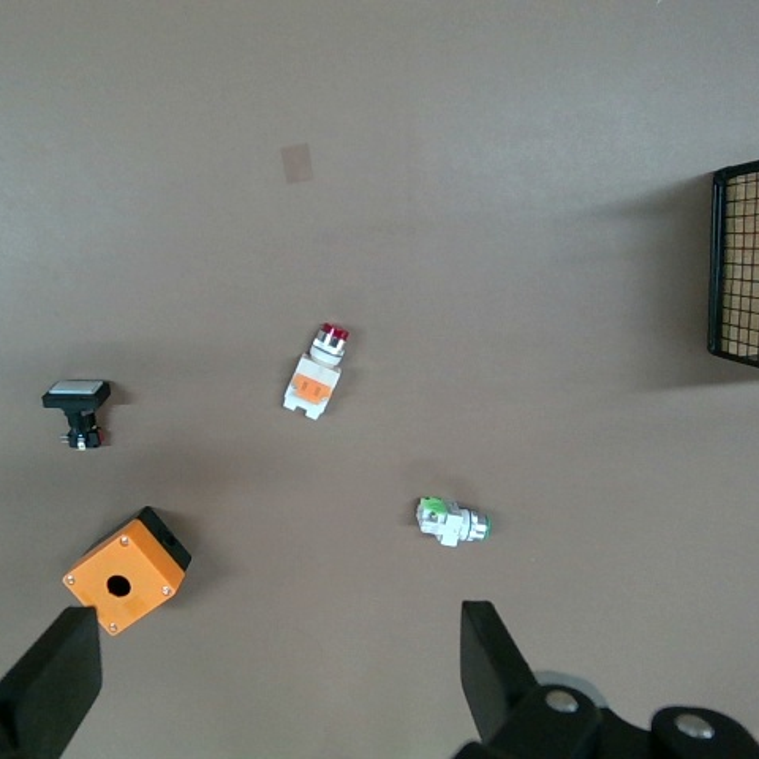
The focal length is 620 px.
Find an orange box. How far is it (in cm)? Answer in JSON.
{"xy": [133, 570], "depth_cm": 52.5}
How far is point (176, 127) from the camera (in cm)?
51.5
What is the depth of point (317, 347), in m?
0.53
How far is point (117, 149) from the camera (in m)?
0.52
